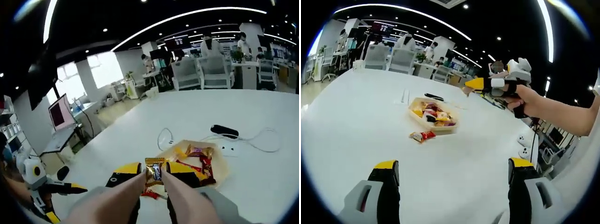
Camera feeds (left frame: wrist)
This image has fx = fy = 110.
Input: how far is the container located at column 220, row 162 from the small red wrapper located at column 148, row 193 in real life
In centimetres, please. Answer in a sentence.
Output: A straight line from the small red wrapper located at column 148, row 193 to the container located at column 220, row 162 would be 21.0 cm long.
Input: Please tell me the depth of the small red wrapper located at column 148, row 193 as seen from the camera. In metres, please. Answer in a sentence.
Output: The small red wrapper located at column 148, row 193 lies at roughly 0.218 m from the camera.
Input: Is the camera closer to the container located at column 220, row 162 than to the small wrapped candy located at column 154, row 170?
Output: nope
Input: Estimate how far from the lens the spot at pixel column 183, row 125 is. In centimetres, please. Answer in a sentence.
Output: The z-distance from the camera to the spot at pixel column 183, row 125 is 45.3 cm.
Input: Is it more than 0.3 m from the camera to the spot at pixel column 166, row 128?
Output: yep
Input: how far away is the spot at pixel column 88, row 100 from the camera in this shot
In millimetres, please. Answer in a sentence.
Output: The spot at pixel column 88, row 100 appears at a camera distance of 4172 mm.
